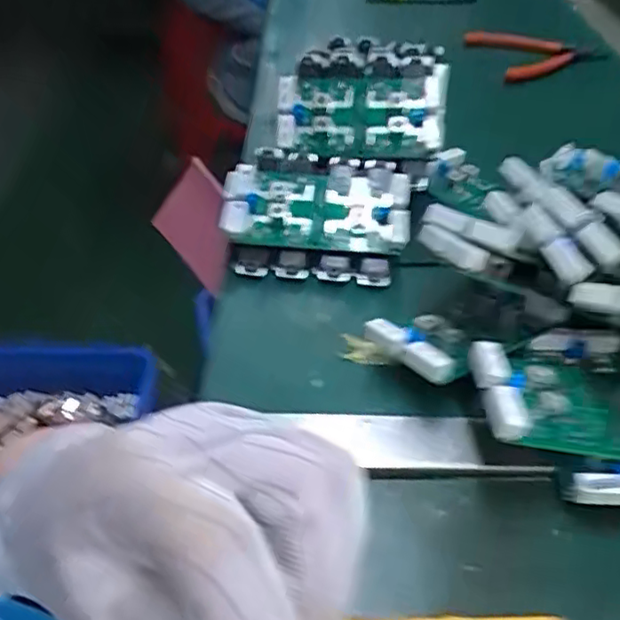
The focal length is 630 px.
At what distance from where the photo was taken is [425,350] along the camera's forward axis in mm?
307

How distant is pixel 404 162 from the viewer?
0.415 m

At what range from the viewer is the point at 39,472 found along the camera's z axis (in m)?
0.203

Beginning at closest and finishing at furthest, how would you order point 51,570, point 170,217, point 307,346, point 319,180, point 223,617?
point 223,617, point 51,570, point 307,346, point 319,180, point 170,217

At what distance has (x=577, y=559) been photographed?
0.268 m

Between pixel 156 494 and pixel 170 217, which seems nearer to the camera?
pixel 156 494

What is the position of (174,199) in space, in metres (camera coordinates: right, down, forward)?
(-0.106, -0.086, 0.495)

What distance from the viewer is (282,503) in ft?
0.537

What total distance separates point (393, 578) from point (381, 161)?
0.256 meters

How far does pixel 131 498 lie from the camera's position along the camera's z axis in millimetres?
157

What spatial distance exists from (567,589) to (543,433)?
0.063 m

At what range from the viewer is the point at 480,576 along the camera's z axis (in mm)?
265

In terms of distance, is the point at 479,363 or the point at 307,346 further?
the point at 307,346

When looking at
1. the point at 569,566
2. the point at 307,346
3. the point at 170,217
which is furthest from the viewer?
the point at 170,217

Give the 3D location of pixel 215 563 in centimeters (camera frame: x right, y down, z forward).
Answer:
(-2.1, 5.7, 14.1)

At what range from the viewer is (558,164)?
43.4cm

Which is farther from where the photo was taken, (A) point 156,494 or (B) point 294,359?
(B) point 294,359

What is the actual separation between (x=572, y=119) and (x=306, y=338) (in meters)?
0.466

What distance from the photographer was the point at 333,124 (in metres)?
0.424

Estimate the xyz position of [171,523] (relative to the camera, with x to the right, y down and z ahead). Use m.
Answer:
(-0.032, 0.050, 0.148)

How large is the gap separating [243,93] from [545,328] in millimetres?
1566

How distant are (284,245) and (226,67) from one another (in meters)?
1.607

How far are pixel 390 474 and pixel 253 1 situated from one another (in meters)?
1.308
